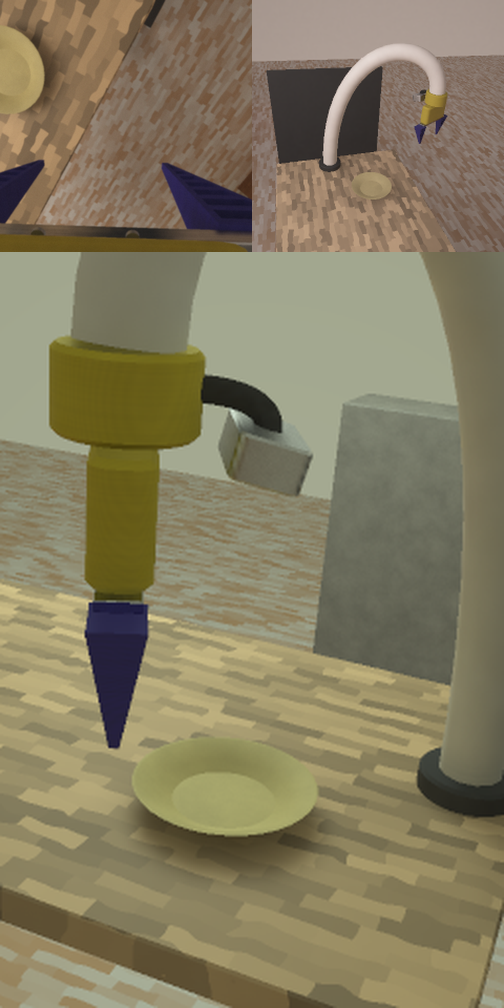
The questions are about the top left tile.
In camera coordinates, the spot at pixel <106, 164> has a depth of 51 inches.
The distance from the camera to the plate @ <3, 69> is 11 inches.
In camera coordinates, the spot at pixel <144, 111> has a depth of 48 inches.
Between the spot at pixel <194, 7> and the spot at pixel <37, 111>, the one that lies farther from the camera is the spot at pixel <194, 7>.
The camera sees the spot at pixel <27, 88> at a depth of 12 inches.
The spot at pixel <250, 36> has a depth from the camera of 45 inches.
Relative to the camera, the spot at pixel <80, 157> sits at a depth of 50 inches.
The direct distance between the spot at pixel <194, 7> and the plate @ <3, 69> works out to 48 inches.
